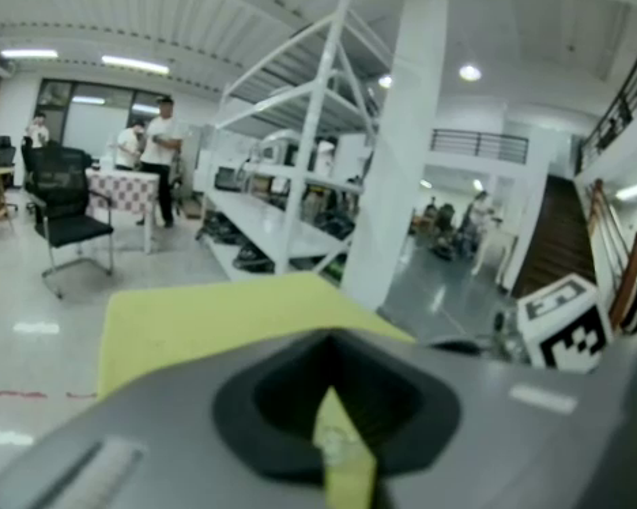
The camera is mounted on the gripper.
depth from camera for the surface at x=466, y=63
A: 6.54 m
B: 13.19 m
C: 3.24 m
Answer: C
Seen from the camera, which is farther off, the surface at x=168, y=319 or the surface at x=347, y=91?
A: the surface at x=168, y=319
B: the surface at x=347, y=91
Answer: B
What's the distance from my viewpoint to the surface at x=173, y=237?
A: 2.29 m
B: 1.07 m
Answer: A
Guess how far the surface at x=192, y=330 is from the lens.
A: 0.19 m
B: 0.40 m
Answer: B
